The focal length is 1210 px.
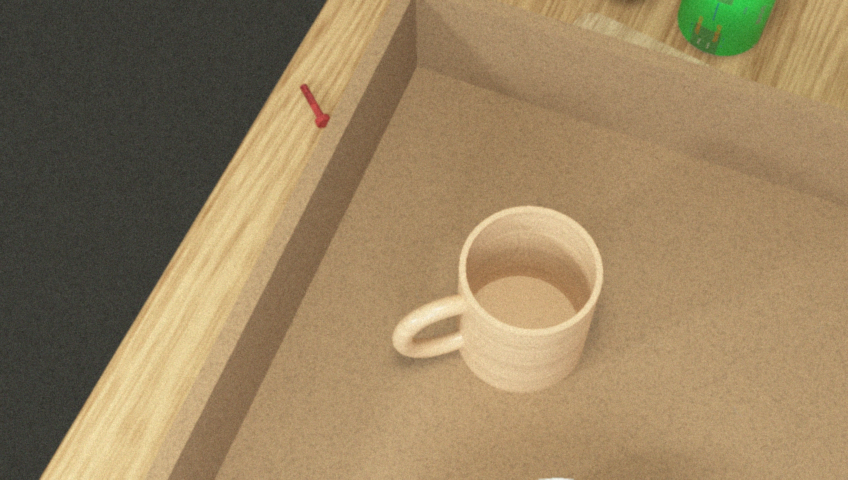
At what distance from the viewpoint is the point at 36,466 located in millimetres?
1339

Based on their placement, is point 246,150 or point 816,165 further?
point 246,150

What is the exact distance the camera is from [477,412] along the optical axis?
63.3cm

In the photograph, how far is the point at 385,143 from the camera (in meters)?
0.709

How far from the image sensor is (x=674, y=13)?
2.479 feet

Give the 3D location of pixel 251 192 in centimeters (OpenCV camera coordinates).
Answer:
(-10.0, -2.7, 69.8)

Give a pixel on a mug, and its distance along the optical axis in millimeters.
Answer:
(519, 290), 660 millimeters

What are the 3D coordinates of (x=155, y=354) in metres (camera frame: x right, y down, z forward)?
(-0.145, 0.062, 0.652)

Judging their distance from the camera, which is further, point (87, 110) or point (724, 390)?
point (87, 110)

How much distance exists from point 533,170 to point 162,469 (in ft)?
0.913

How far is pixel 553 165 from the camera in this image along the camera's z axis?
70.1 centimetres

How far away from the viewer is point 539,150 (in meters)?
0.706

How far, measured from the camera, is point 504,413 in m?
0.632

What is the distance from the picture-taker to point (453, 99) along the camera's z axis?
723mm

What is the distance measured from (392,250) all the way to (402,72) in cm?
10.7

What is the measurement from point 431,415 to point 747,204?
220 mm
